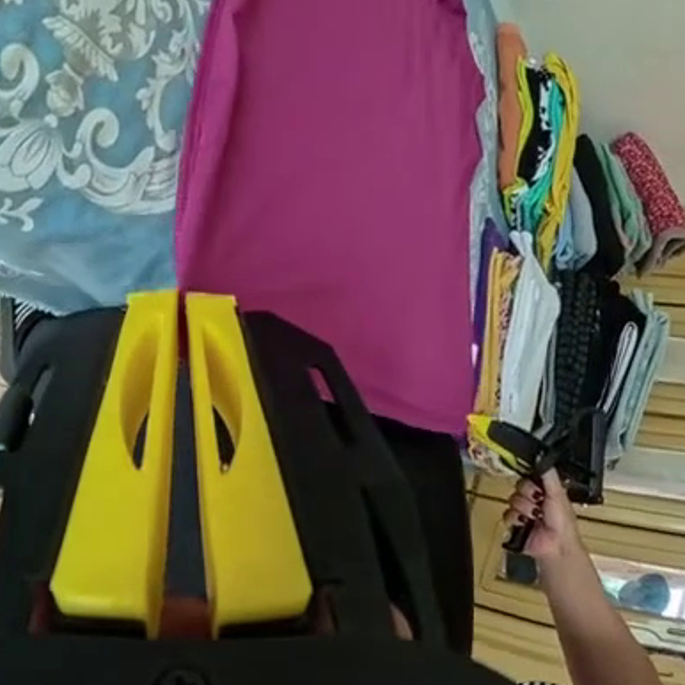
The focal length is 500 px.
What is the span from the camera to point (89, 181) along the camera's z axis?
234mm

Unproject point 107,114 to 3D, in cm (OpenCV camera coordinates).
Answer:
(-12.0, -12.4, 23.0)

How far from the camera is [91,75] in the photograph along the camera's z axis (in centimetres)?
21.8

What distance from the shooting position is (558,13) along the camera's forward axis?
128.0cm

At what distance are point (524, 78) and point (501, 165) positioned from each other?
0.889 ft

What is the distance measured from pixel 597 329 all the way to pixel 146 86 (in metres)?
1.508

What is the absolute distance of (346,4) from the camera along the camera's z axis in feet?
1.578

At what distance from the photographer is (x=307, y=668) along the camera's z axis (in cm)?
5.4

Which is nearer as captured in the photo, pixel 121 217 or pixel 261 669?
pixel 261 669

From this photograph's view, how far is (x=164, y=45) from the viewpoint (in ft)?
0.873

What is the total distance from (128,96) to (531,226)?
44.88 inches

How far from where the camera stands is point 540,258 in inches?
51.62

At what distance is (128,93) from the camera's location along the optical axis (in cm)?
24.2

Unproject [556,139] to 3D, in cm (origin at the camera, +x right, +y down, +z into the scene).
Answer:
(55.7, -47.9, 116.4)

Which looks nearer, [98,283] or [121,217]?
[121,217]

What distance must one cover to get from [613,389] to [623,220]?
578mm

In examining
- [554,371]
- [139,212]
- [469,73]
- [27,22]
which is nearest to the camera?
[27,22]

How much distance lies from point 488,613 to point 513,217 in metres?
1.694

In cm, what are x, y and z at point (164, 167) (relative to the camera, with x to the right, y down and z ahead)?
(-10.1, -10.4, 26.9)

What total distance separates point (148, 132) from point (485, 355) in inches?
34.46

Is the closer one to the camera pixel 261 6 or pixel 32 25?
pixel 32 25

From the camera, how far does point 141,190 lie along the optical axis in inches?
10.21

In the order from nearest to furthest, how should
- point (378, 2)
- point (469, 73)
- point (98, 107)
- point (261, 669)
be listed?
1. point (261, 669)
2. point (98, 107)
3. point (378, 2)
4. point (469, 73)
